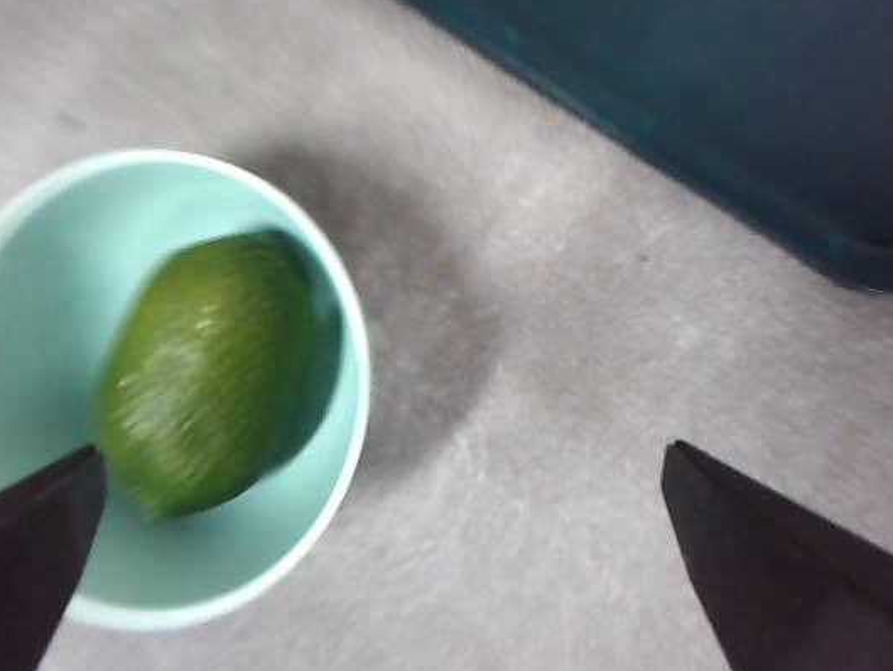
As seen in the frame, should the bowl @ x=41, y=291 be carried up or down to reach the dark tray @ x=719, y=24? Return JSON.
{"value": "up"}
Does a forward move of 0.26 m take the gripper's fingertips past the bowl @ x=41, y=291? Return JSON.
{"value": true}
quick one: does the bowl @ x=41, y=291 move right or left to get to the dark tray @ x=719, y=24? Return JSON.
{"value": "right"}
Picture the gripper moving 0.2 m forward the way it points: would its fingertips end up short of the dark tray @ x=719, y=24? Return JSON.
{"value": false}
